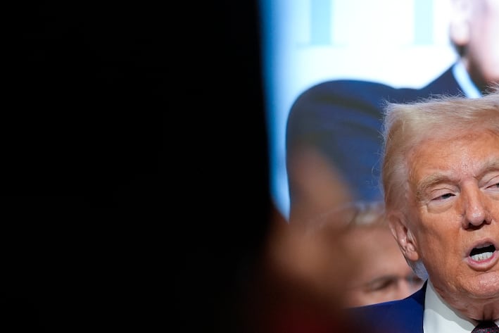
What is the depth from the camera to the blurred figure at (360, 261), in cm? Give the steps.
Edge pixels: (342, 206), (395, 301)
Real size across the line of sight ≈ 13.3 cm
Size in pixels = sqrt((395 - 342)^2 + (301 - 206)^2) = 109 px
Focal length ≈ 9530 px
Depth = focal length * real size / size in pixels = 9530 * 13.3 / 109 = 1162.8 cm
